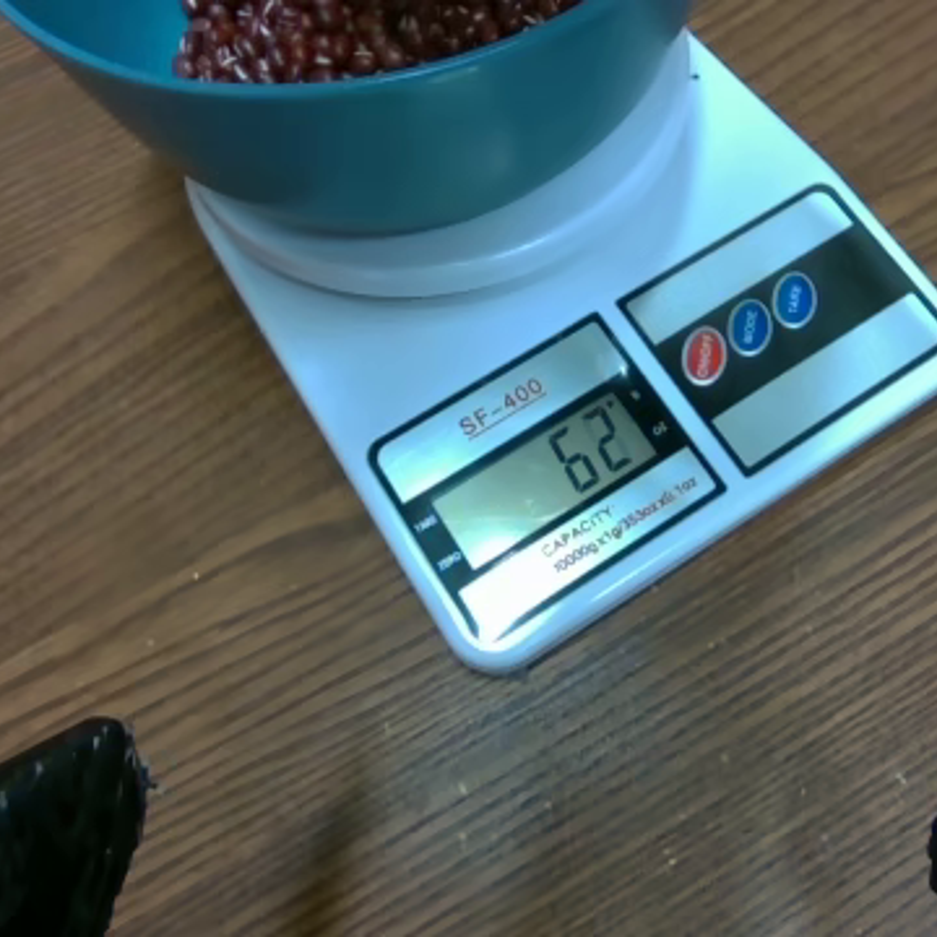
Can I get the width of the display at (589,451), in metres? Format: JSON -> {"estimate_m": 0.019}
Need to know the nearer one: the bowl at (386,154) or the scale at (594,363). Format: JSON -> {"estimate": "bowl"}
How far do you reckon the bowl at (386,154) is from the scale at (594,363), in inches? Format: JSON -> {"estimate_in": 2.9}
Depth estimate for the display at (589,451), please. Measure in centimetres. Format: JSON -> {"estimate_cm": 20.2}
